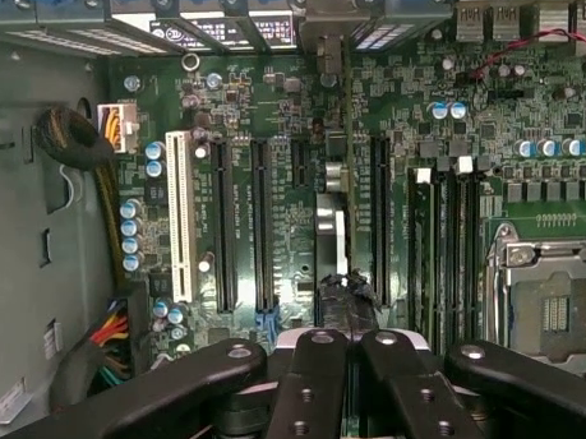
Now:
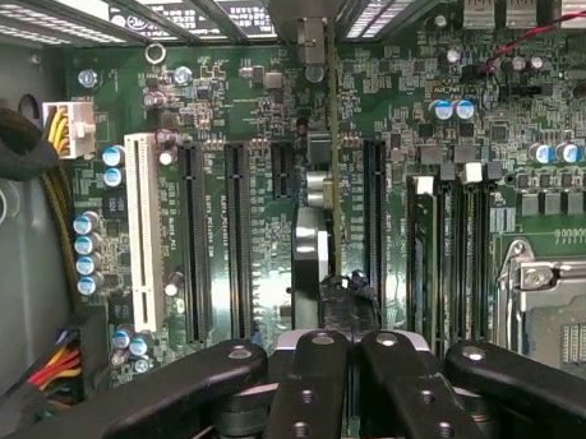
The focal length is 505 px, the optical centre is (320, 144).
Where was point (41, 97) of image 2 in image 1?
[92, 100]
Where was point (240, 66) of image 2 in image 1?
[264, 73]
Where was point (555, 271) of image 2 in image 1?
[537, 250]
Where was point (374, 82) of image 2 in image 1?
[380, 86]
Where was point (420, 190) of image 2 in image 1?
[420, 180]
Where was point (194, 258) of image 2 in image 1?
[224, 239]
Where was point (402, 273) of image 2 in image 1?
[404, 252]
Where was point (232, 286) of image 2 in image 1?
[257, 264]
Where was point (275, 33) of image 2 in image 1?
[294, 45]
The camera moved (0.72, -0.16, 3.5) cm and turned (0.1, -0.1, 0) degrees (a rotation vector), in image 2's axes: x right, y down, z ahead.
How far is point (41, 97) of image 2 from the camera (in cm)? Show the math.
Match in image 1: (92, 100)
Lens distortion: small
Without the rotation = (92, 100) rotated by (-0.1, 0.1, 0) degrees = (93, 101)
Disparity in x = 93 − 41 = 52 px
Pixels from centre = 93 − 320 = -227 px
Depth = (focal length × move right − pixels from centre × move ahead) ÷ disparity = (505 × 0.72 − (-227) × 3.5) ÷ 52 = (363.6 − (-794.5)) ÷ 52 = 1158.1 ÷ 52 = 22.3 cm
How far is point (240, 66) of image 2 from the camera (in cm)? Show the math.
Match in image 1: (264, 73)
Lens distortion: small
Without the rotation = (264, 73) rotated by (-0.1, 0.1, 0) degrees = (265, 74)
Disparity in x = 265 − 240 = 25 px
Pixels from centre = 265 − 320 = -55 px
Depth = (focal length × move right − pixels from centre × move ahead) ÷ disparity = (505 × 0.72 − (-55) × 3.5) ÷ 25 = (363.6 − (-192.5)) ÷ 25 = 556.1 ÷ 25 = 22.2 cm
